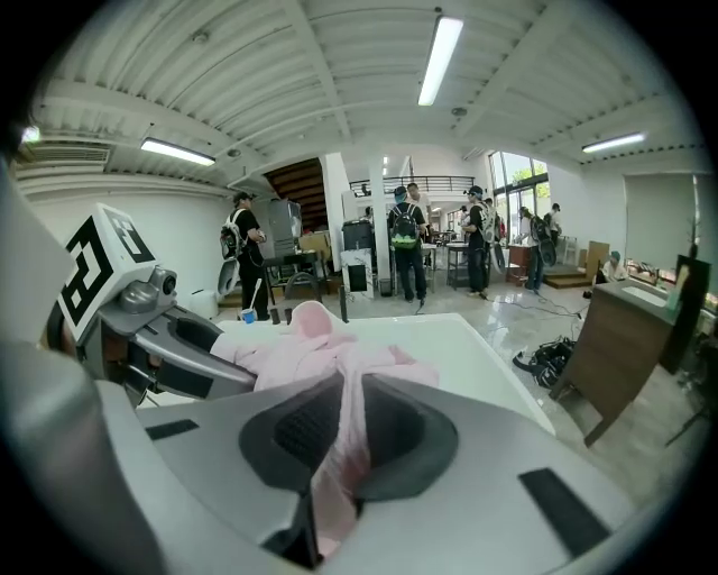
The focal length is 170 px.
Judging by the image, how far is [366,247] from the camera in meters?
3.082

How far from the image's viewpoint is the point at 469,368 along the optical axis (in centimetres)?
53.7

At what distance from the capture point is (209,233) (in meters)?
2.948

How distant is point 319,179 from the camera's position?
127.76 inches

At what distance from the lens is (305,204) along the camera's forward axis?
3.976m

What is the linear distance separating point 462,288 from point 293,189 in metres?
4.094

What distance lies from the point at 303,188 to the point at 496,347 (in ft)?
14.400

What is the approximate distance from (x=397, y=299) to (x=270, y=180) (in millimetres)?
3640

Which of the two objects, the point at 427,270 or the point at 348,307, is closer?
the point at 348,307

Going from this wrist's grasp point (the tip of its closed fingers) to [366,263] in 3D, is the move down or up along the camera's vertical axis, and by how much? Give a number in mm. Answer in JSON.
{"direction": "up", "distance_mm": 473}

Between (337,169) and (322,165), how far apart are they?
0.844m

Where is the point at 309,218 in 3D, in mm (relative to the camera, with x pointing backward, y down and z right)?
(-4333, -2004, -1256)

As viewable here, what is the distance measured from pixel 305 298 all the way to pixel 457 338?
2780mm

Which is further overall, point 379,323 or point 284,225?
point 284,225

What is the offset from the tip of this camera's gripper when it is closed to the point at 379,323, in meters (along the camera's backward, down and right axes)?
(-0.684, 0.100, 0.124)

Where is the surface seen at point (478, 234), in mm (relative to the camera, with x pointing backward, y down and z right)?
(-1933, -780, 1668)

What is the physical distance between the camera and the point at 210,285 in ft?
9.947

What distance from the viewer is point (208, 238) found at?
2935mm

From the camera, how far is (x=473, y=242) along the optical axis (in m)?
2.017

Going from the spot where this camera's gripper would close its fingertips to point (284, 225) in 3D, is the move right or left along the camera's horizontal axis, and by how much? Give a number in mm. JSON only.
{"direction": "left", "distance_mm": 1402}

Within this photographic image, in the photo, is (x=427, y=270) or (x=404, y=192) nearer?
(x=404, y=192)

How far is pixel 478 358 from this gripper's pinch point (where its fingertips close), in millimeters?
634

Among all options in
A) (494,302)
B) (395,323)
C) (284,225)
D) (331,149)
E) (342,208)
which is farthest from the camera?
(342,208)

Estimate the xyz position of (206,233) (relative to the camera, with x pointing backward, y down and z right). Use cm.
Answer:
(-289.0, -128.3, -322.6)

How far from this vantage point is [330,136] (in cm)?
219.9

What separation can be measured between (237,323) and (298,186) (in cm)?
358.3

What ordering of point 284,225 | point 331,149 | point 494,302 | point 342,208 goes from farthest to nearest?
point 342,208 > point 284,225 > point 331,149 > point 494,302
